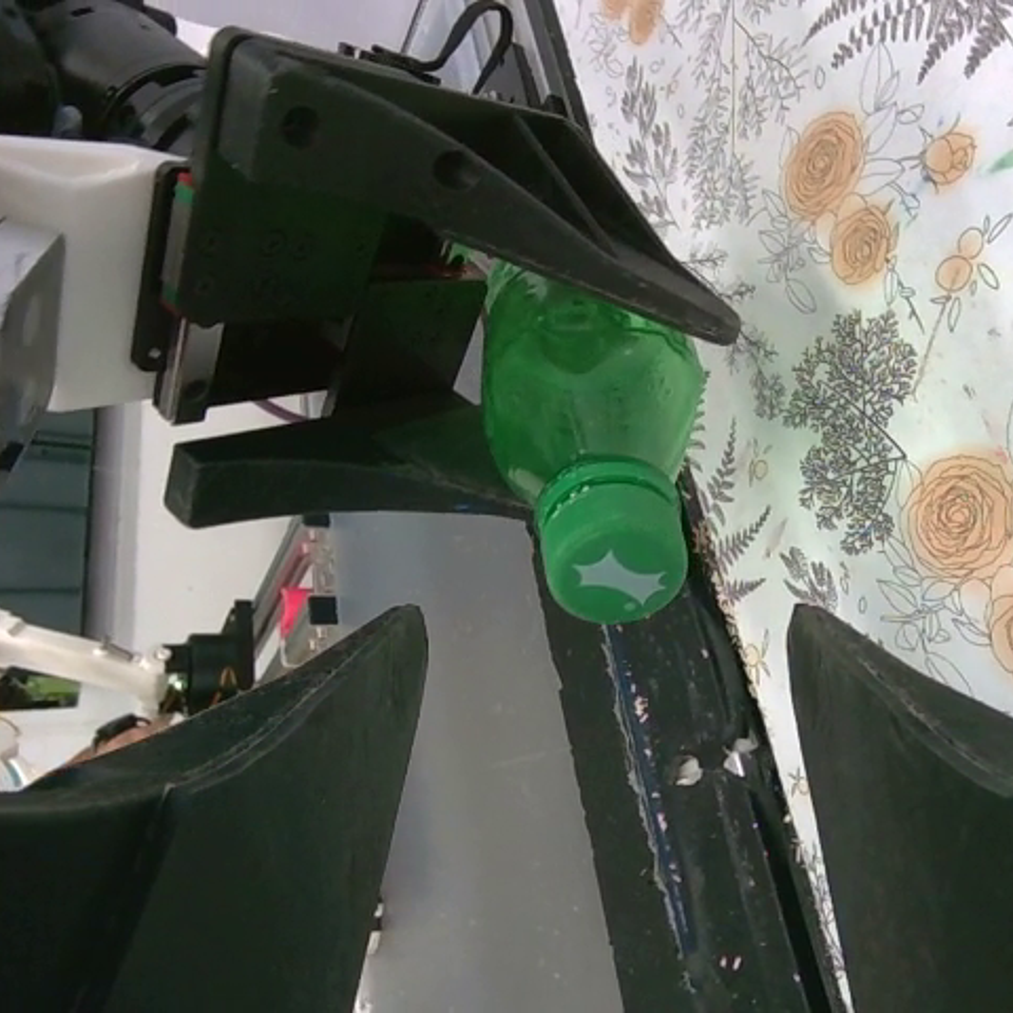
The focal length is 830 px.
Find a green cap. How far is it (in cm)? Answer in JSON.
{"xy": [610, 539], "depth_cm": 16.5}
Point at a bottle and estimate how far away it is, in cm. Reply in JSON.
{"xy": [594, 389], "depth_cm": 19.2}
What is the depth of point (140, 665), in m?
0.975
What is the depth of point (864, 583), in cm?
28.2
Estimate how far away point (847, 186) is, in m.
0.300
